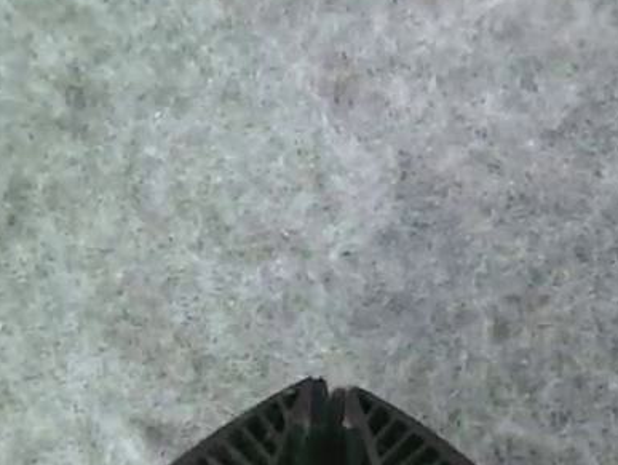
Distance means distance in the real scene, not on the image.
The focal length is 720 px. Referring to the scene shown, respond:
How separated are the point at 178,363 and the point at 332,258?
0.134 feet

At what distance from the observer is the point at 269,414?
121 mm

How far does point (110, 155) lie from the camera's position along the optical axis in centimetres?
17.6

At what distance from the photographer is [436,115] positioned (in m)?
0.165

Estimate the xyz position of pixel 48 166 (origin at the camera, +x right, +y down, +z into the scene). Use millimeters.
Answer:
(-60, -15, 178)

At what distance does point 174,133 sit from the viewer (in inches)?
6.89

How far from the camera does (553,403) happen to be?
14.3cm

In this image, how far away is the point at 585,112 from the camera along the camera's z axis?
15.9 centimetres

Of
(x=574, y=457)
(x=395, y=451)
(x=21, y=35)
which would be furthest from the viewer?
(x=21, y=35)

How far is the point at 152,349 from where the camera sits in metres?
0.162

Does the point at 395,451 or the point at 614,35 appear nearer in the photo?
the point at 395,451

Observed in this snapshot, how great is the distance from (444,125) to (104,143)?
0.261 feet

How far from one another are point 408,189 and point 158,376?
0.225 feet

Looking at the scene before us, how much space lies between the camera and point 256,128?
17.2 cm

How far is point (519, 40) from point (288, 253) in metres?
0.073

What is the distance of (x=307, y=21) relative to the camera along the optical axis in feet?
0.581

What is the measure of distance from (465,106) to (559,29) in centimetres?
2.9

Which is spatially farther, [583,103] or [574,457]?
[583,103]

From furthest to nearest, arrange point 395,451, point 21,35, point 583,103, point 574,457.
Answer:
point 21,35 → point 583,103 → point 574,457 → point 395,451

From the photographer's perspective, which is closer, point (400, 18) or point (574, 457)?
point (574, 457)

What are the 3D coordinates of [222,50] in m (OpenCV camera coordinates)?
(-0.020, -0.043, 0.179)

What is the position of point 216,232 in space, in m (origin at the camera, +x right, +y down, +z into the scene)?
(-0.021, 0.000, 0.167)
